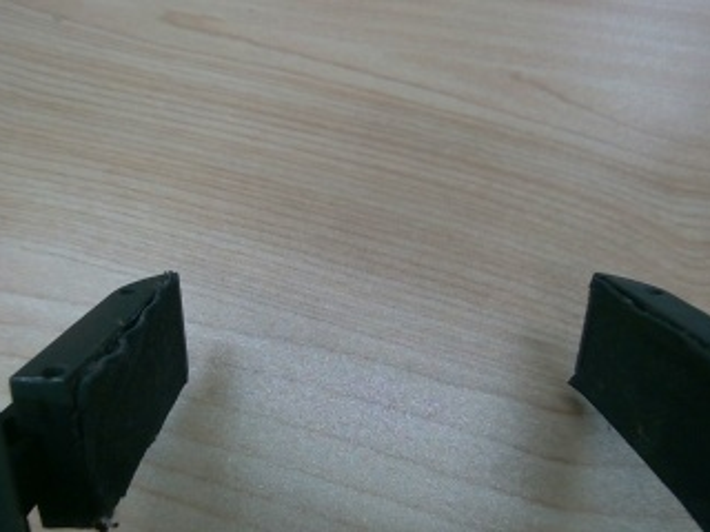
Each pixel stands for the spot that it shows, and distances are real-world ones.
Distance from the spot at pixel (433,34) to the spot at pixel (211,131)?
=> 7.9 cm
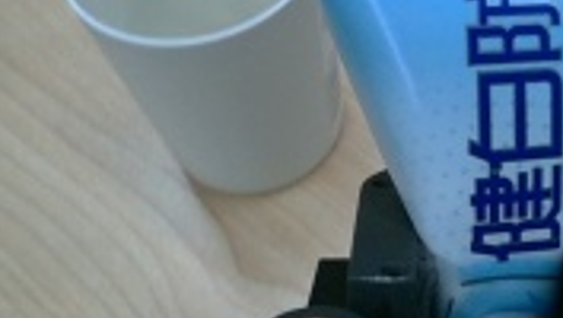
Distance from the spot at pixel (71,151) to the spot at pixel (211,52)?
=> 13.2 cm
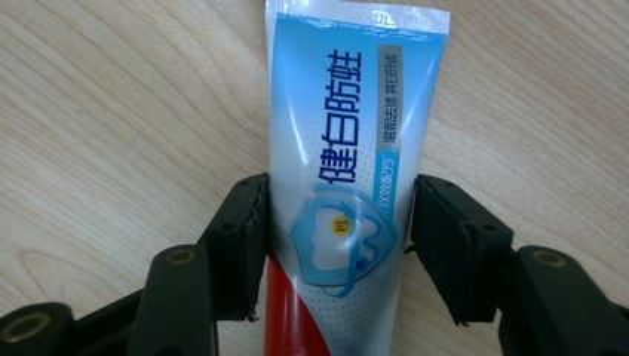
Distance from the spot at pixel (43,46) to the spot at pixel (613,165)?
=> 20.2 cm
